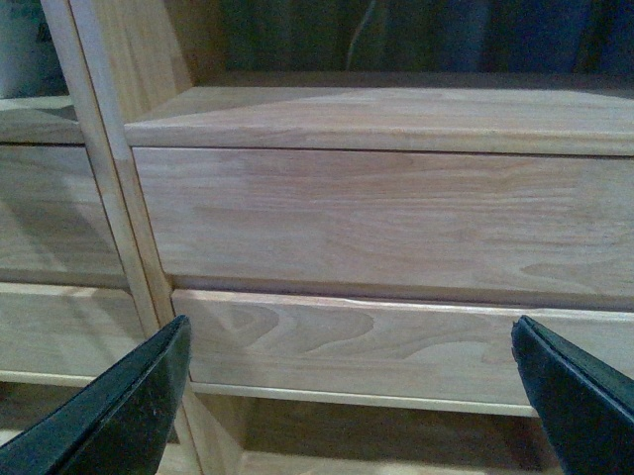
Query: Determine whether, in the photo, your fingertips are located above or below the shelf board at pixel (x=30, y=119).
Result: Below.
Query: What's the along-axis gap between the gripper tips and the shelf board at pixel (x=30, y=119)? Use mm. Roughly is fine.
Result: 278 mm.
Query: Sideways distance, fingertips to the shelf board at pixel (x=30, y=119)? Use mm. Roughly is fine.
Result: 264 mm left.
